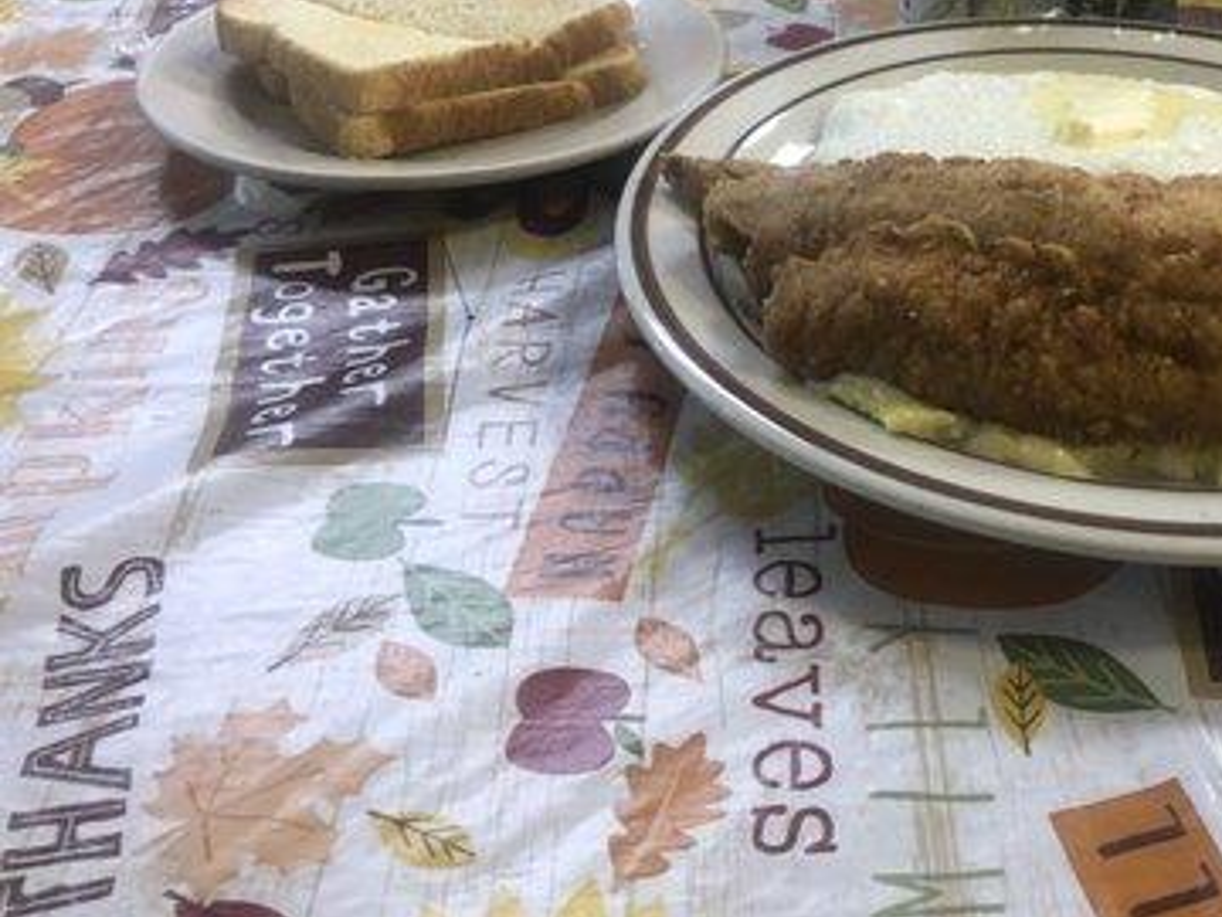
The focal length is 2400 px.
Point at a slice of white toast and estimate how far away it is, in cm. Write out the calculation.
Position in the image: (419, 25)
Edges: (218, 35), (626, 8)
Size in pixels = sqrt((626 - 218)**2 + (35 - 8)**2) = 409 px
Actual size ~ 13.3 cm
Depth = focal length * actual size / size in pixels = 2400 * 13.3 / 409 = 78.0 cm
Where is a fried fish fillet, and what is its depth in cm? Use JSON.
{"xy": [1152, 300], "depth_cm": 59.7}
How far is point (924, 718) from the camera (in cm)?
55.3
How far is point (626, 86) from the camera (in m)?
0.785
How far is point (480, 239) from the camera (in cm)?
72.3
